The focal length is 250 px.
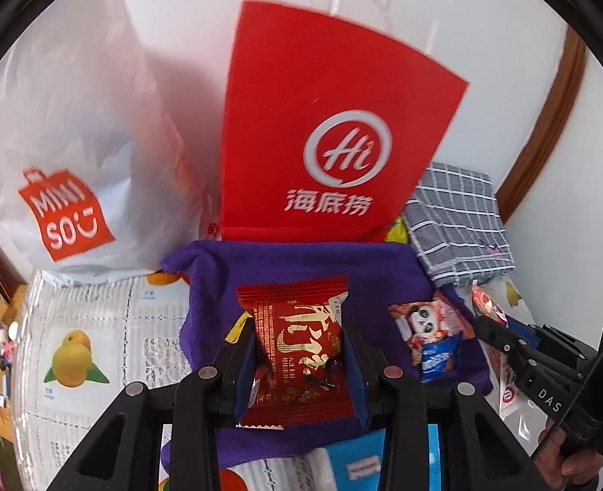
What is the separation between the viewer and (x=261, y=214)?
260mm

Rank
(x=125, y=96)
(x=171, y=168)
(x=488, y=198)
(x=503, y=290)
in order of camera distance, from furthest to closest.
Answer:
1. (x=488, y=198)
2. (x=503, y=290)
3. (x=171, y=168)
4. (x=125, y=96)

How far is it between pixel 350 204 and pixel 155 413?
10.20 inches

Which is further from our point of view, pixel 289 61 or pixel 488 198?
pixel 488 198

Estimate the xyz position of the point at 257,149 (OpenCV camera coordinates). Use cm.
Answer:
(-3.7, -8.1, 19.9)

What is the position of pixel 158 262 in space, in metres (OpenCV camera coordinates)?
(-0.151, 0.016, 0.235)

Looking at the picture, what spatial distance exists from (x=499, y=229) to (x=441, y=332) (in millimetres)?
393

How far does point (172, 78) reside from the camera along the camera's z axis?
0.705 ft

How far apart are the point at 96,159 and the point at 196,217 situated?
0.143 meters

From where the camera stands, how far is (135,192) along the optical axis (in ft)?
0.532

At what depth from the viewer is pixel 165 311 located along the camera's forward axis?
228 millimetres

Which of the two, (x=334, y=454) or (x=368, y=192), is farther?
(x=368, y=192)

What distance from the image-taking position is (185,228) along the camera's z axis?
0.809 ft

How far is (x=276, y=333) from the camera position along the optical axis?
0.105 m

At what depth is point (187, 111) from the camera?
25.3 centimetres

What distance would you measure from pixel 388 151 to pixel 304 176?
0.087 m

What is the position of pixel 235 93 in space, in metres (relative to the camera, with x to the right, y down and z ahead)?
(-0.048, -0.113, 0.155)

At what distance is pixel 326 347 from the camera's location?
0.103 meters

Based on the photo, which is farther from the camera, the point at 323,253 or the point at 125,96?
the point at 323,253

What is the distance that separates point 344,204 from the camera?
0.893ft

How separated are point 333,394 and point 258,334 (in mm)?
44

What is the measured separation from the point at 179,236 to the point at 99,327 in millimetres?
136

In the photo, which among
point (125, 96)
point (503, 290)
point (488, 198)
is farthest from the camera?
point (488, 198)
